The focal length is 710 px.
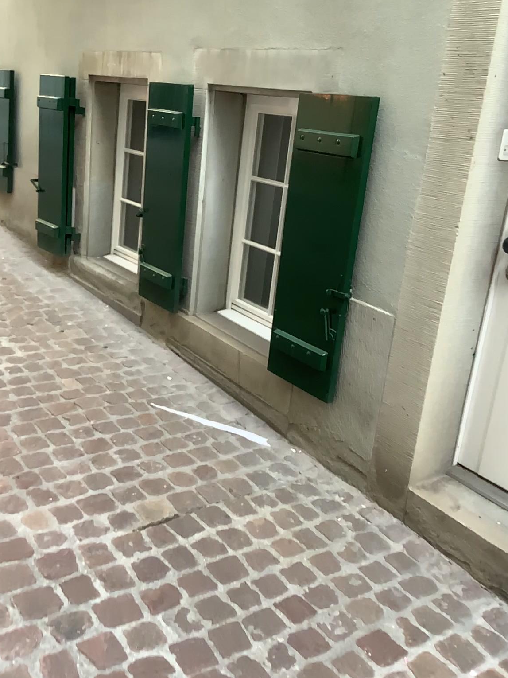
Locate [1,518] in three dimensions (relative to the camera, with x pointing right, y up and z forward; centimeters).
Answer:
(-73, -52, 204)

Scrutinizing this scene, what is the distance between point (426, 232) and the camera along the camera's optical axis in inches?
83.6

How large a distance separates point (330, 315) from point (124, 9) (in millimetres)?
2132

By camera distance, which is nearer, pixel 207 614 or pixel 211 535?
pixel 207 614

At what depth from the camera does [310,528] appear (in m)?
2.23

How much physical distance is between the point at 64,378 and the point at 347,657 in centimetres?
171

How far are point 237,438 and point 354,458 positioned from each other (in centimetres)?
46

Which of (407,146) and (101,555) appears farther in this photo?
(407,146)

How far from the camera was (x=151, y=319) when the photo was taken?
3.63 meters

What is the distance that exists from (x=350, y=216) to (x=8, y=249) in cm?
308

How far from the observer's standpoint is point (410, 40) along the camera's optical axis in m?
2.10

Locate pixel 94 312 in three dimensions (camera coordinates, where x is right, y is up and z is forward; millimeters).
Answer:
(-861, 144, 3812)

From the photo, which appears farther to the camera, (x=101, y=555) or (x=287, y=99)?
(x=287, y=99)

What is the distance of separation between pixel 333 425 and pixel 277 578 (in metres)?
0.70

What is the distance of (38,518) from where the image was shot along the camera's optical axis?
207 cm

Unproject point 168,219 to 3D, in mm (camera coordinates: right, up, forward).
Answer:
(-415, 576, 3391)

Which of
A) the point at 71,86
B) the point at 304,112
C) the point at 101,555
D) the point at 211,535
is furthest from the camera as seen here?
the point at 71,86

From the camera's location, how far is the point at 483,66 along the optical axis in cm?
195

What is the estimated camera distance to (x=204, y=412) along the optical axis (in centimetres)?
289

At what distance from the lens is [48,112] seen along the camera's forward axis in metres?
4.23

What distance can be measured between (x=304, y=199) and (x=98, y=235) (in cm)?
207

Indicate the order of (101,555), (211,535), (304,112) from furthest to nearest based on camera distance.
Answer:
(304,112) > (211,535) > (101,555)

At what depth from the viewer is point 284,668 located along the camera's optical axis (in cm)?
170
